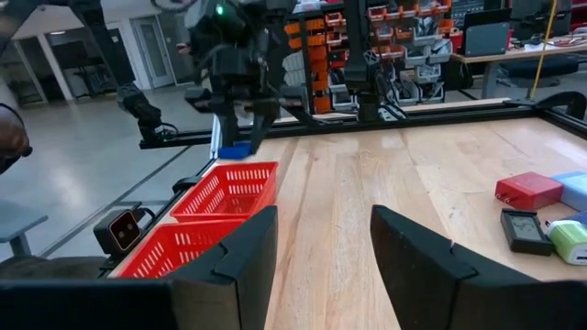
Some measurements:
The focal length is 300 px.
Q: How much do the fingers need to go left or right to get in line with the red block @ <528, 191>, in cm? A rough figure will do.
A: Right by 28 cm
Q: How much do the fingers need to go left or right to get in line with the blue block @ <573, 180>, in cm? A rough figure will do.
A: Right by 34 cm
Q: Along the tool's pointing axis, how far past the tip is the red block @ <528, 191>, in cm? A rough figure will do.
A: 24 cm
